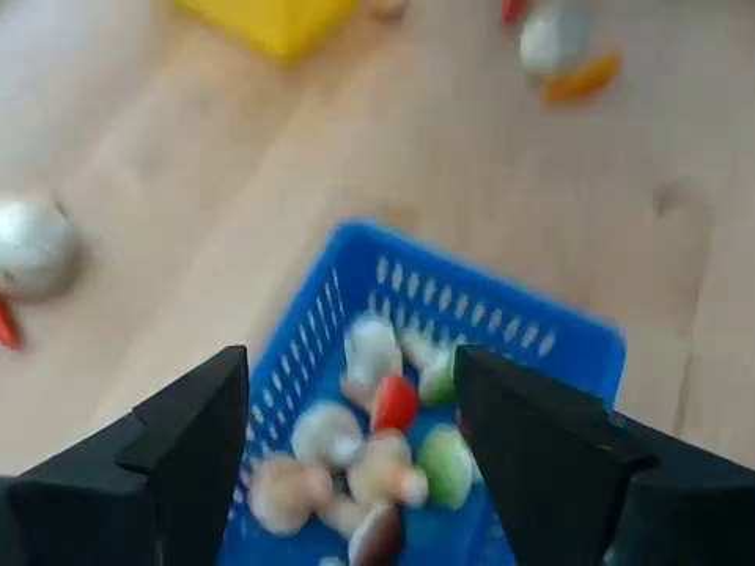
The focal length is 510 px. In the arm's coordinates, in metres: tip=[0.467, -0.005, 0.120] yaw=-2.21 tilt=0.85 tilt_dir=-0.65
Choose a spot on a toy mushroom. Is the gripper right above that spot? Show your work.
Toy mushroom: at (291, 486)
Going straight down, the gripper lands at: (328, 460)
Gap right in the picture ≈ -0.014 m
Gap up in the picture ≈ -0.010 m
Picture right, in the arm's axes = (cos(yaw), sin(yaw)) = (cos(-2.21), sin(-2.21)) = (-0.597, -0.803)
Picture up, in the arm's axes = (-sin(yaw), cos(yaw)) = (0.803, -0.597)
Move = gap right * picture right + gap up * picture up = -0.014 * (-0.597, -0.803) + (-0.010) * (0.803, -0.597) = (0.000, 0.017) m
Goal = tip + move = (0.467, -0.005) + (0.000, 0.017) = (0.467, 0.012) m
Length of the move = sqrt(0.000^2 + 0.017^2) = 0.017 m
Lined up (within 0.02 m)? 0.017 < 0.02, so yes
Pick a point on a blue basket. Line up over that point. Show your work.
Blue basket: at (383, 275)
Going straight down, the gripper lands at: (328, 460)
Gap right in the picture ≈ 0.023 m
Gap up in the picture ≈ 0.071 m
Picture right, in the arm's axes = (cos(yaw), sin(yaw)) = (cos(-2.21), sin(-2.21)) = (-0.597, -0.803)
Picture up, in the arm's axes = (-sin(yaw), cos(yaw)) = (0.803, -0.597)
Move = gap right * picture right + gap up * picture up = 0.023 * (-0.597, -0.803) + 0.071 * (0.803, -0.597) = (0.043, -0.061) m
Goal = tip + move = (0.467, -0.005) + (0.043, -0.061) = (0.510, -0.066) m
Length of the move = sqrt(0.043^2 + (-0.061)^2) = 0.075 m
Lined up before the move (within 0.02 m)? 0.075 >= 0.02, so no
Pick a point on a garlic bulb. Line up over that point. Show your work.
Garlic bulb: at (19, 242)
Going straight down, the gripper lands at: (328, 460)
Gap right in the picture ≈ -0.137 m
Gap up in the picture ≈ 0.090 m
Picture right, in the arm's axes = (cos(yaw), sin(yaw)) = (cos(-2.21), sin(-2.21)) = (-0.597, -0.803)
Picture up, in the arm's axes = (-sin(yaw), cos(yaw)) = (0.803, -0.597)
Move = gap right * picture right + gap up * picture up = -0.137 * (-0.597, -0.803) + 0.090 * (0.803, -0.597) = (0.154, 0.056) m
Goal = tip + move = (0.467, -0.005) + (0.154, 0.056) = (0.621, 0.051) m
Length of the move = sqrt(0.154^2 + 0.056^2) = 0.164 m
Lined up before the move (within 0.02 m)? 0.164 >= 0.02, so no
